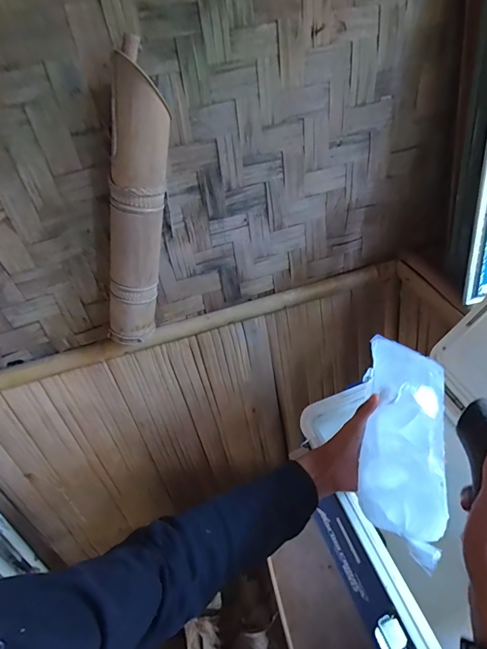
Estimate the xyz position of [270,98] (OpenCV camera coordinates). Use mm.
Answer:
(42, -348, 555)

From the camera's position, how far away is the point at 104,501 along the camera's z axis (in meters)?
0.908

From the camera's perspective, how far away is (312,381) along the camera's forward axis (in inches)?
35.50

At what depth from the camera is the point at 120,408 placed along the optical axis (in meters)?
0.801

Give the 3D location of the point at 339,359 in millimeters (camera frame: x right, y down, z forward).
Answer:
(236, 88, 889)

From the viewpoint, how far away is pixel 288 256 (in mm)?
726

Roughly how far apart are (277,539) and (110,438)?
51.7cm

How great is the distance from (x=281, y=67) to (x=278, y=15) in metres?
0.059

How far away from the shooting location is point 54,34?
43.8 cm

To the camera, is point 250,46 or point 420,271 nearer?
point 250,46

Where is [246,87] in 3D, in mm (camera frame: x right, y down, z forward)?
(5, -353, 539)

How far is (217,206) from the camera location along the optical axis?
62.6 centimetres

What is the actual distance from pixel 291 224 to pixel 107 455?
2.198ft

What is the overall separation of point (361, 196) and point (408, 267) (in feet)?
0.664

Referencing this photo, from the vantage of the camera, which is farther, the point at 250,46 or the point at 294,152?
the point at 294,152

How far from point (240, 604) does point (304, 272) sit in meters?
0.966

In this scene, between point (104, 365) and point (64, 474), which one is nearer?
point (104, 365)

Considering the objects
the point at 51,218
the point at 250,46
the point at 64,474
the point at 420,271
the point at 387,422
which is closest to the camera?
the point at 387,422

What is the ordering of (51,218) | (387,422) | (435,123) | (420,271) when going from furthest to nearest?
(420,271) → (435,123) → (51,218) → (387,422)

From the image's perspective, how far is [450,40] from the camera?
0.580 meters

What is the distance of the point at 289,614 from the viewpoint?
0.673 m

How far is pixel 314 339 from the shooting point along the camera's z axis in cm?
84.8

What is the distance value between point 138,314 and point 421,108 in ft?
2.000
